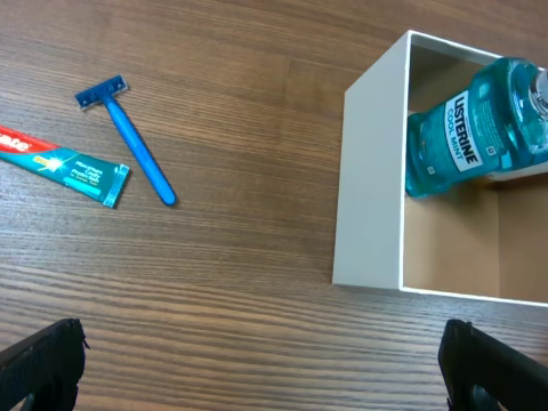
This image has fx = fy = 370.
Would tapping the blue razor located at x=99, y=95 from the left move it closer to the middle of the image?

yes

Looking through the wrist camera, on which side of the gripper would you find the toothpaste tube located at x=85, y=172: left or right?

left

